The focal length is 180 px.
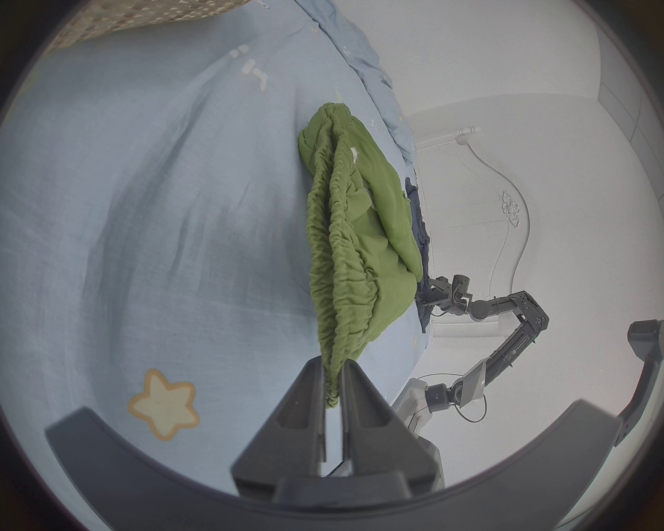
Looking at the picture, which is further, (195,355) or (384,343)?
(384,343)

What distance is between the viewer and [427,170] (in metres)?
1.07

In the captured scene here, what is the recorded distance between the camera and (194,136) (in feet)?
0.24

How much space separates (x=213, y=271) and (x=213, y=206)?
3.7 centimetres

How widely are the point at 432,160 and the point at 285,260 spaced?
1406 millimetres

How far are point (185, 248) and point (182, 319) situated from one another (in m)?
0.04

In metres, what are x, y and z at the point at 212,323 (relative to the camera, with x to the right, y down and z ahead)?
(-0.063, 0.030, 0.082)

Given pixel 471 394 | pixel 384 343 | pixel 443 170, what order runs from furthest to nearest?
1. pixel 443 170
2. pixel 471 394
3. pixel 384 343

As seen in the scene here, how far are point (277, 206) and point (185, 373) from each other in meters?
0.12

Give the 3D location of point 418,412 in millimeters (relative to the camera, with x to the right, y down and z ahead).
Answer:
(247, 416, 389)

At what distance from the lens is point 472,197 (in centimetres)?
86.0

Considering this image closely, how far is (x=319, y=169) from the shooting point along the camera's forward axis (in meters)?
0.12

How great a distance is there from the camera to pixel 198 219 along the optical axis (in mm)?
80

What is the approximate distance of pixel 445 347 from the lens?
0.80 meters

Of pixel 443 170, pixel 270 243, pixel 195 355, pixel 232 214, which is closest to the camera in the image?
pixel 195 355

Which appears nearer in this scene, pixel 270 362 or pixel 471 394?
pixel 270 362

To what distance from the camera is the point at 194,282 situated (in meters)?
0.08

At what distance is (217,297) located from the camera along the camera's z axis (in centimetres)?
8.6

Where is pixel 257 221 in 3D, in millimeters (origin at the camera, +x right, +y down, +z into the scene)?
(-50, -30, 112)

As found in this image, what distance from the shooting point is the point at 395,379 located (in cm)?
33.6

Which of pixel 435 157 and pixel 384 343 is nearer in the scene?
pixel 384 343

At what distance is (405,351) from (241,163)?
0.49 m

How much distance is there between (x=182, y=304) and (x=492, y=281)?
3.693ft
